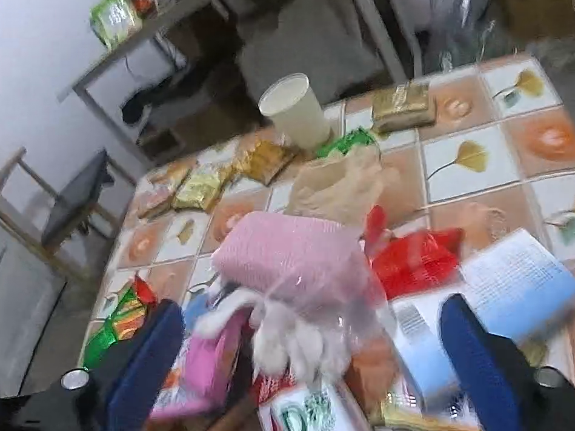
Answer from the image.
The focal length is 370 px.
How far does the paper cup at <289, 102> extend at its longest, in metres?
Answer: about 0.105 metres
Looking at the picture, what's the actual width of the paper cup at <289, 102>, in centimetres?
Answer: about 6.4 centimetres
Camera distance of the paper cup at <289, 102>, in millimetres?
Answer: about 479 millimetres
